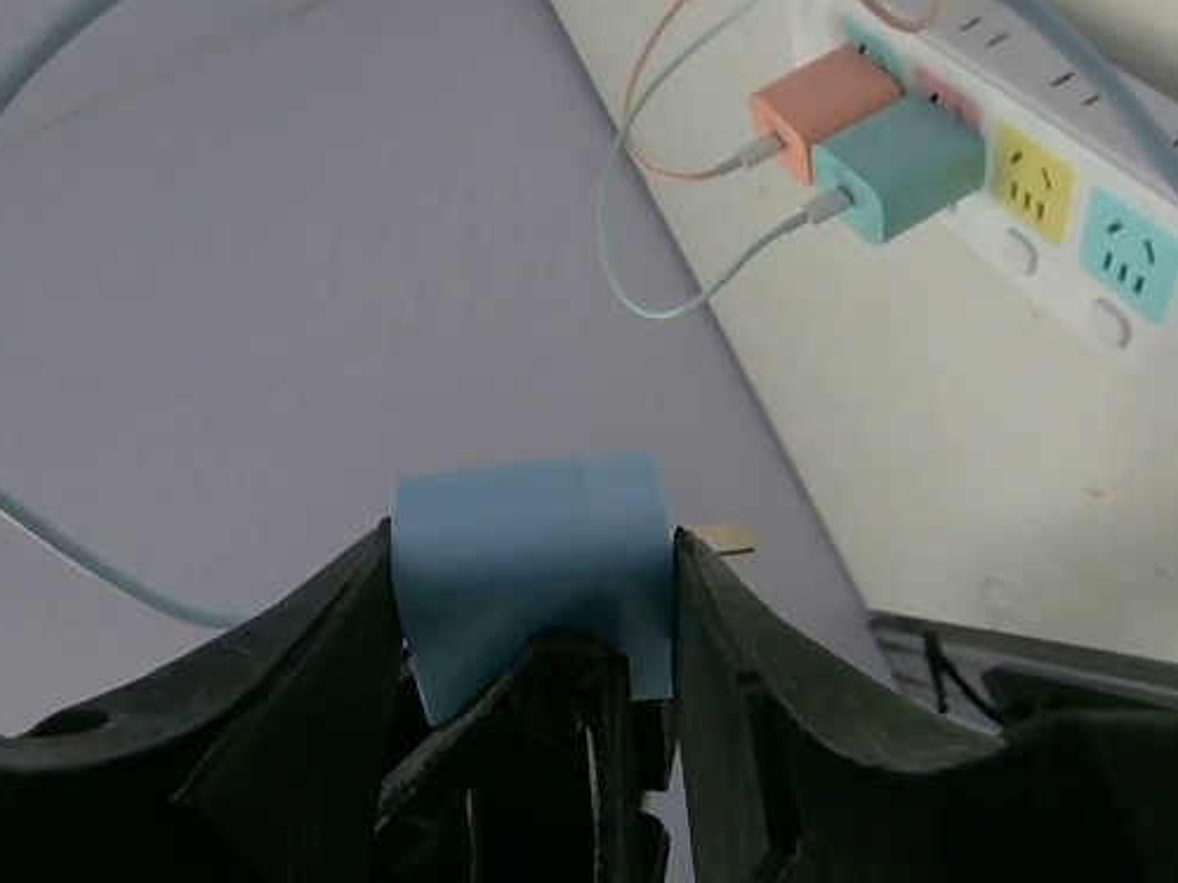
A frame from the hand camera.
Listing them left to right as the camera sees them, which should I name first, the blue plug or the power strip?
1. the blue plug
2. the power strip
1
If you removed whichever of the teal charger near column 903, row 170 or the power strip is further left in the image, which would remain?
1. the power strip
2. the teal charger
1
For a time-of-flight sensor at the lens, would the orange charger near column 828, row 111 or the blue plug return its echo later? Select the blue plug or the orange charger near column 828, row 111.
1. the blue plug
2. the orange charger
2
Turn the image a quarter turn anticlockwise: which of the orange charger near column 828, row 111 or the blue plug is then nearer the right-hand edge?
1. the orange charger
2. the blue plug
2
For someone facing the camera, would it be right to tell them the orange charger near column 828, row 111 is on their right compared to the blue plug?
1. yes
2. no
2
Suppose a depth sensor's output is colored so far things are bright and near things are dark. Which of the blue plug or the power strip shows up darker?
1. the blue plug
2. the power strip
1
